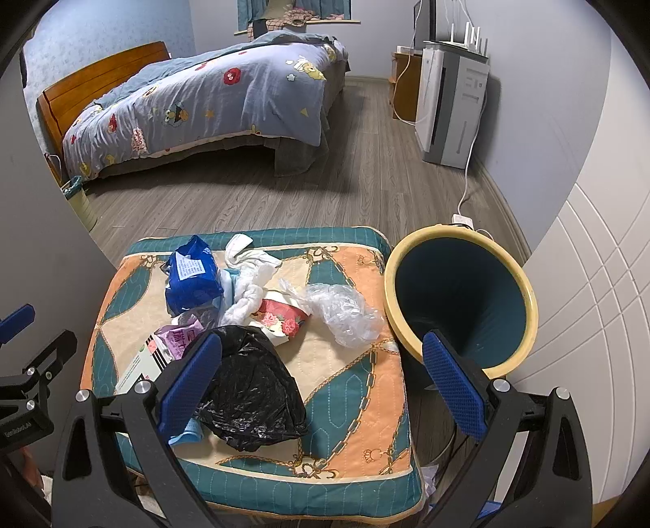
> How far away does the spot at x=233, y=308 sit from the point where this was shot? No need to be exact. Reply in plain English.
I'd say 28cm.
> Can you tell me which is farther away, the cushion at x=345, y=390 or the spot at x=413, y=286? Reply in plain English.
The spot at x=413, y=286.
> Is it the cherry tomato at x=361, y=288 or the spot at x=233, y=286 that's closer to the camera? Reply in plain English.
I'd need a view that shows the cherry tomato, and this one doesn't.
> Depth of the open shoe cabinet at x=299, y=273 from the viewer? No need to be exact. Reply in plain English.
I can't tell, because I don't see any open shoe cabinet.
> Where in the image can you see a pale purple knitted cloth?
I can't spot any pale purple knitted cloth.
